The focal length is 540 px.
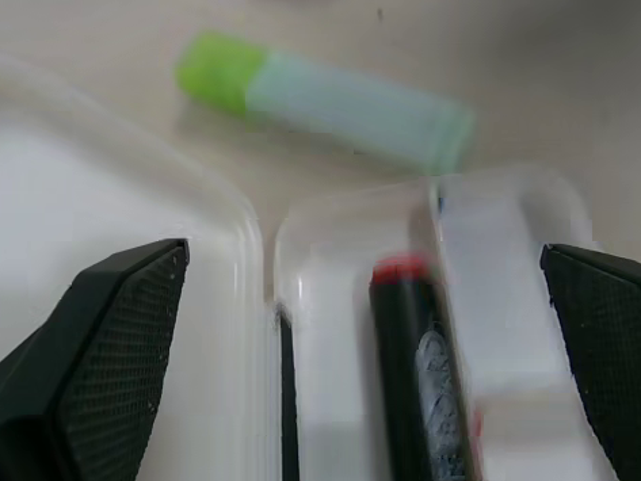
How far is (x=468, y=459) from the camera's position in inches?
5.04

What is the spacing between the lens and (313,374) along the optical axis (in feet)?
0.486

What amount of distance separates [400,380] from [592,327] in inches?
2.44

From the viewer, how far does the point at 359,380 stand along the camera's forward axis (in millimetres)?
145

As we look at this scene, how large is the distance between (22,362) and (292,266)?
10.5cm

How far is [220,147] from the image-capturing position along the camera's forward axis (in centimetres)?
19.3

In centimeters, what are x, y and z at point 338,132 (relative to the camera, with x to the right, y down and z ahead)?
(0.6, -3.7, 18.3)

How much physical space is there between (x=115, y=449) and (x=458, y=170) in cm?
12.7

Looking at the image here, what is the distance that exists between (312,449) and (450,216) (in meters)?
0.076

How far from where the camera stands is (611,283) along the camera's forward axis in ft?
0.259

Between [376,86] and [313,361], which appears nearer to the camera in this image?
[313,361]

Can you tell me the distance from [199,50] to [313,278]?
112 mm

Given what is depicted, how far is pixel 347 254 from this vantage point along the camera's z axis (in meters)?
0.163

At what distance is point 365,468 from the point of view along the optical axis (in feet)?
0.447

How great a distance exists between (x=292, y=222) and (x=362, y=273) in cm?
2.9

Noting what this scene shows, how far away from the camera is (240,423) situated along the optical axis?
14.3 cm

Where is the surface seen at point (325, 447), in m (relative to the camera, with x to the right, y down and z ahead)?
(0.001, 0.054, 0.139)

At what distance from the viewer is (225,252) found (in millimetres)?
160

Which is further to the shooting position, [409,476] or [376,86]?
[376,86]

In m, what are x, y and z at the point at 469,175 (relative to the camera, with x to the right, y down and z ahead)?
(0.045, -0.020, 0.159)

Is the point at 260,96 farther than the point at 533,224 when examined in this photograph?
Yes
